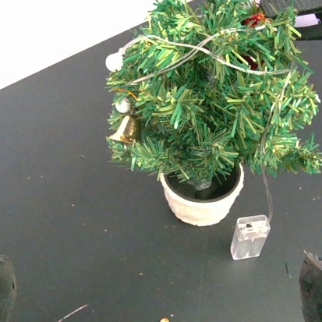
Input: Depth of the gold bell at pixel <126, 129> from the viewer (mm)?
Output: From the lens, the gold bell at pixel <126, 129> is about 293 mm away.
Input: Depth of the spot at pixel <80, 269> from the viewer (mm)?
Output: From the lens, the spot at pixel <80, 269> is about 373 mm away.
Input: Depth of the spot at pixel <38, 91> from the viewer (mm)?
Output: From the lens, the spot at pixel <38, 91> is about 625 mm away.
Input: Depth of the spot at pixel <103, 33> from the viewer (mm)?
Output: From the lens, the spot at pixel <103, 33> is about 760 mm away.
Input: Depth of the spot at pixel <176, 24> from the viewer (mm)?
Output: From the lens, the spot at pixel <176, 24> is about 245 mm away.
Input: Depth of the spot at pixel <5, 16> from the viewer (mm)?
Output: From the lens, the spot at pixel <5, 16> is about 580 mm away.
